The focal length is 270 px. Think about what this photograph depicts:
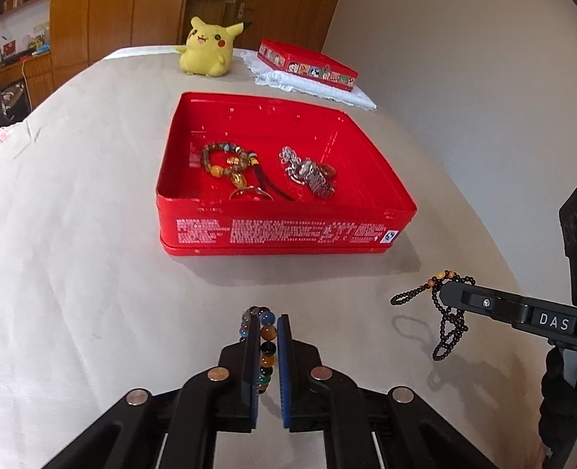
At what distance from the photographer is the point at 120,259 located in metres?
0.200

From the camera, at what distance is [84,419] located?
10.8 cm

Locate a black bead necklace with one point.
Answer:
[446,328]

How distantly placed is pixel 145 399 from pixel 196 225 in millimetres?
154

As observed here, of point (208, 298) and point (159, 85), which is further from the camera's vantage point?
point (159, 85)

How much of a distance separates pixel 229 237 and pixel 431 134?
4.346 ft

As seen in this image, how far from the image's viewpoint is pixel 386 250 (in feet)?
0.964

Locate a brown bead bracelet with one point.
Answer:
(224,161)

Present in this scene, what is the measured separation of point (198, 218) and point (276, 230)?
0.067 metres

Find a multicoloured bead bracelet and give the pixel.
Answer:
(265, 351)

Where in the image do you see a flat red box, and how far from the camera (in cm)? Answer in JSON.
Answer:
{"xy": [306, 62], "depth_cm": 60.0}

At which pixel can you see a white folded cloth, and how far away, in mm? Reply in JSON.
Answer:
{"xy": [311, 87], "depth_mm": 606}

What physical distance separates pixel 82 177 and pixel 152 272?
0.582 ft

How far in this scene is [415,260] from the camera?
1.004 feet

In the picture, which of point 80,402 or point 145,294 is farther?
point 145,294

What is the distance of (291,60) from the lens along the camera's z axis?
582mm

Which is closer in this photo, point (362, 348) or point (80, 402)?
point (80, 402)

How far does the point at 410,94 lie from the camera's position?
1.241 m

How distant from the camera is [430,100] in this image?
111.3 centimetres

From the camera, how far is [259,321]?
4.43 inches

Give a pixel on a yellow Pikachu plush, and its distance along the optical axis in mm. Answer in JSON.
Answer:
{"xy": [207, 48], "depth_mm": 480}

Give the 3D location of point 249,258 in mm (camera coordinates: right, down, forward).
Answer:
(-36, 22, 242)

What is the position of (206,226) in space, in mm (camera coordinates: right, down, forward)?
(-64, -7, 201)
